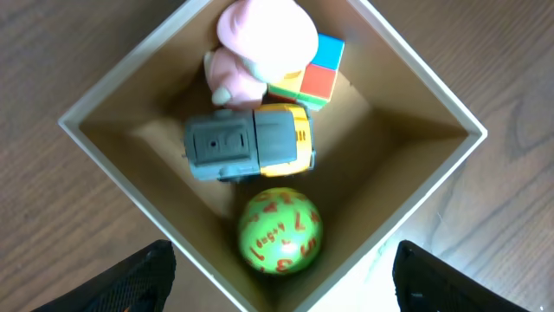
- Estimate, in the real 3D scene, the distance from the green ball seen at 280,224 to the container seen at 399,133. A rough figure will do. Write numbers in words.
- Six inches
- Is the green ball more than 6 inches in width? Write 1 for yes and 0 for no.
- 0
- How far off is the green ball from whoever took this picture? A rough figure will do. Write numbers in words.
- Eight inches
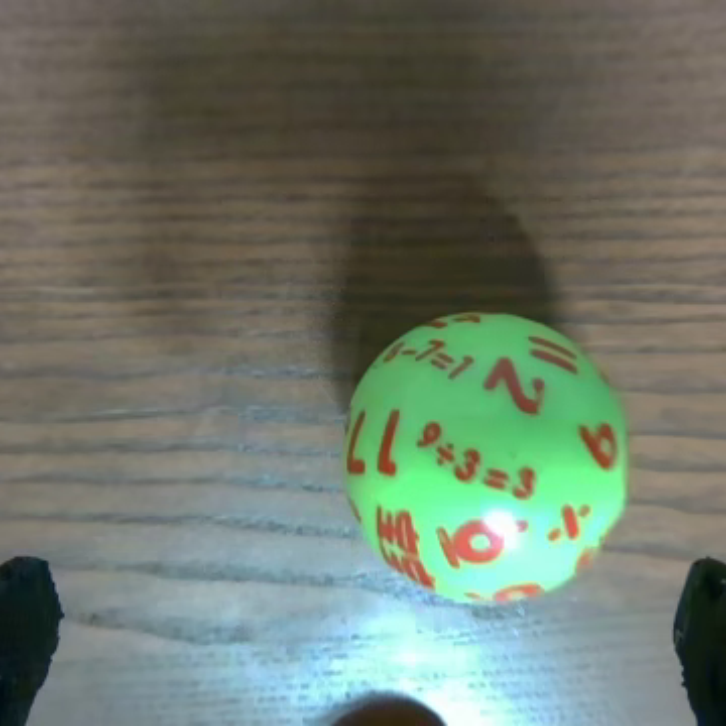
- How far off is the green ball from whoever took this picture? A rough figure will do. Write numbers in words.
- Five inches
